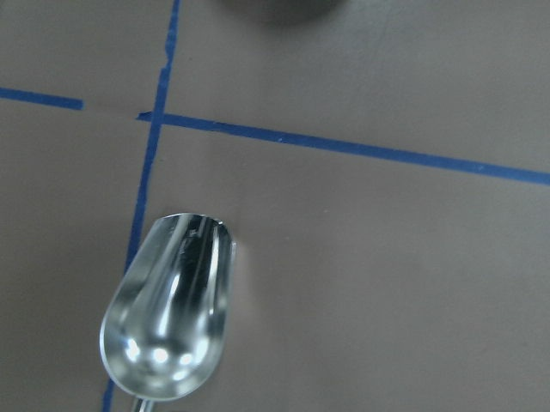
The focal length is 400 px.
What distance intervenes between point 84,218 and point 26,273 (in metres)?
0.077

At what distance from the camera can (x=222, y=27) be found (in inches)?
14.12

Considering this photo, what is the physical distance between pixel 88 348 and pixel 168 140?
0.205 m

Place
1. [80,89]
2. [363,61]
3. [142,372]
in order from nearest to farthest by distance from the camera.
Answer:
[142,372], [363,61], [80,89]

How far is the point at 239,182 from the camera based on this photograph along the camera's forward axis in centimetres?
35.3

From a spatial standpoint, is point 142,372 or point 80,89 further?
point 80,89

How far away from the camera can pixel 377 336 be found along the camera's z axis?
339mm

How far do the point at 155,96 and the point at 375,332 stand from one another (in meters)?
0.286

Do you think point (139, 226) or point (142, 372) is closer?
point (142, 372)

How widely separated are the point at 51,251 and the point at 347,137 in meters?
0.289

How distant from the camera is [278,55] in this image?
13.90 inches

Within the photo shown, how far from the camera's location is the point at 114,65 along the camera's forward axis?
0.368m

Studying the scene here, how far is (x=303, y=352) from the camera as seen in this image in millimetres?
344

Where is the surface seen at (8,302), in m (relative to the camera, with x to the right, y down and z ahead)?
(-0.251, 0.092, 0.371)

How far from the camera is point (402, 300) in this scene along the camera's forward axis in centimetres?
33.8

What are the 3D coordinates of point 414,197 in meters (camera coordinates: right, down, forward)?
(0.118, -0.006, 0.339)

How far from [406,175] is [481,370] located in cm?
17.4

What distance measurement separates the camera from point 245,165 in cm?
35.3

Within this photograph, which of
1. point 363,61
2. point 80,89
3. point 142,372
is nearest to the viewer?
point 142,372

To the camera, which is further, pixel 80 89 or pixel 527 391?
pixel 80 89

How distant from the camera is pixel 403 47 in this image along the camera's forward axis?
343 mm

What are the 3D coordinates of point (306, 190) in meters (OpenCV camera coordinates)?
(0.026, -0.013, 0.347)

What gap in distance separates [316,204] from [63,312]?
253 mm
